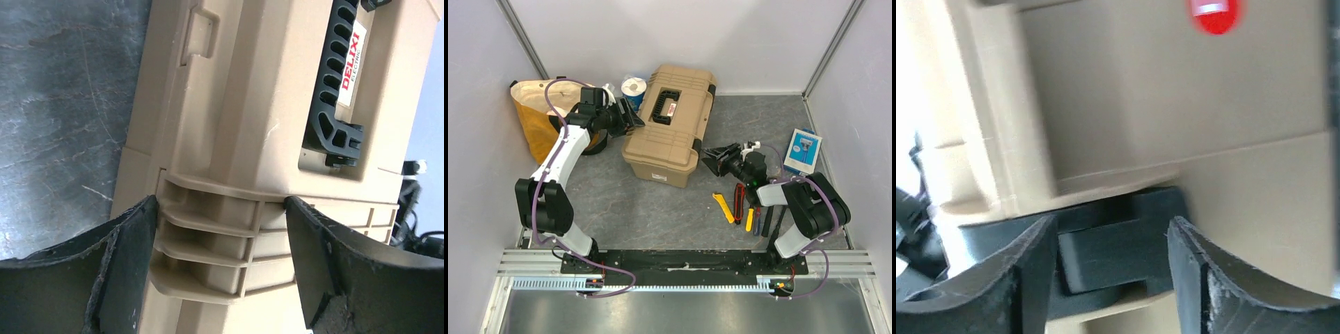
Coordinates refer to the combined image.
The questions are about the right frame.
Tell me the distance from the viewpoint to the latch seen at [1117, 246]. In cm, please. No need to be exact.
I'd say 17cm.
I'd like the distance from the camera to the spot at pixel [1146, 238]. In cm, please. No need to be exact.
17cm.
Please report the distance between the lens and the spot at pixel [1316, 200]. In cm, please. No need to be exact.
21cm, roughly.
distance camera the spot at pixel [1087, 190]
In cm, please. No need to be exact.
I'd say 16cm.
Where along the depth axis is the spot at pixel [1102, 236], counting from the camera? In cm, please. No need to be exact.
Its depth is about 17cm.
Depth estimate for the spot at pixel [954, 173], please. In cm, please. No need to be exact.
18cm or so.
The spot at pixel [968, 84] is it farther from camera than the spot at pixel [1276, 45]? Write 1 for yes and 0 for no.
0
